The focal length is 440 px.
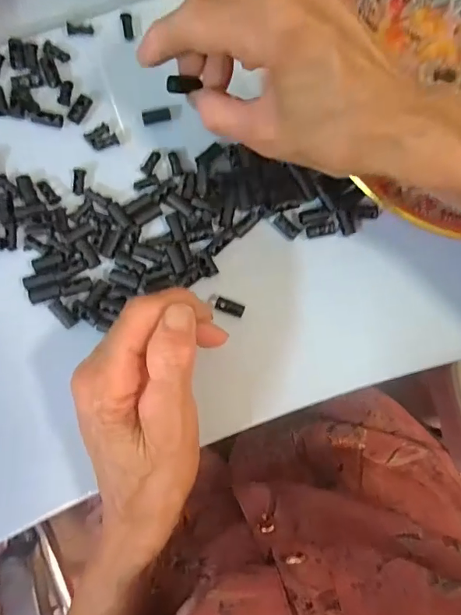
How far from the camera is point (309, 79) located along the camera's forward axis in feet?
0.60

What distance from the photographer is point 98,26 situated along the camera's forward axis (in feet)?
0.94

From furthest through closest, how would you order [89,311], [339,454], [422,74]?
1. [339,454]
2. [422,74]
3. [89,311]

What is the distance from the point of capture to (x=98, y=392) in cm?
19.6

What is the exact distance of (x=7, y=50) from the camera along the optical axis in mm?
277

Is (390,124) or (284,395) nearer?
(390,124)

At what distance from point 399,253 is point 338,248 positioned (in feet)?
0.14

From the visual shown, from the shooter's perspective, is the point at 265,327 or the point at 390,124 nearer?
the point at 390,124

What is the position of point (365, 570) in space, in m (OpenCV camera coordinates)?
(0.073, 0.141, 0.239)

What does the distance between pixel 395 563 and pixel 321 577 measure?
0.04 m

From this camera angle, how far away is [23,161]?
273 millimetres

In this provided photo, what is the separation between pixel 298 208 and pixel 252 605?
222 millimetres

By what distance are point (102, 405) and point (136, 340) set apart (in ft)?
0.11

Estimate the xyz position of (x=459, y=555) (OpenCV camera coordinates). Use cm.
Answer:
(11.9, 12.8, 23.0)

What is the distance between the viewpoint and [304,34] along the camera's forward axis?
173mm

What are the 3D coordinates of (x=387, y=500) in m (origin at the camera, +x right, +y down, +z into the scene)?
(0.133, 0.163, 0.376)

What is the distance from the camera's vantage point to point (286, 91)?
189 mm

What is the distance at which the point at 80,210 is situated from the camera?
27.2cm

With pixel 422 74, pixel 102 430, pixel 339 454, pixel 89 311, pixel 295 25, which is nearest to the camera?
pixel 295 25

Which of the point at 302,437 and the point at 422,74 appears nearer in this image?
the point at 422,74

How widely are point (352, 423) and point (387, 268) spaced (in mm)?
205

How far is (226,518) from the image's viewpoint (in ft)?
1.18

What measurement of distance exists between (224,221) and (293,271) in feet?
0.18
